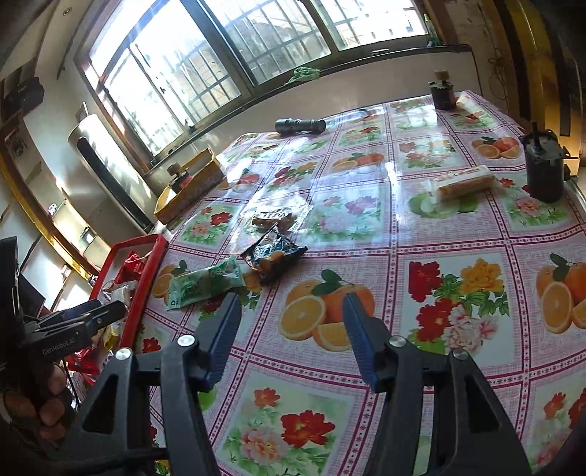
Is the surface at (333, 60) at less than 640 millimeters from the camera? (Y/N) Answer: N
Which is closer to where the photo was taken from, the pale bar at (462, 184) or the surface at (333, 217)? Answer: the pale bar at (462, 184)
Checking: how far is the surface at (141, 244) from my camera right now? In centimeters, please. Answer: around 38.0 centimeters
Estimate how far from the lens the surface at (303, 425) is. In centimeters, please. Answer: around 12.7 centimeters
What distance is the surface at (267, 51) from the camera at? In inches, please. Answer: around 42.3 inches
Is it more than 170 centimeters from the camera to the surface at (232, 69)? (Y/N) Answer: N
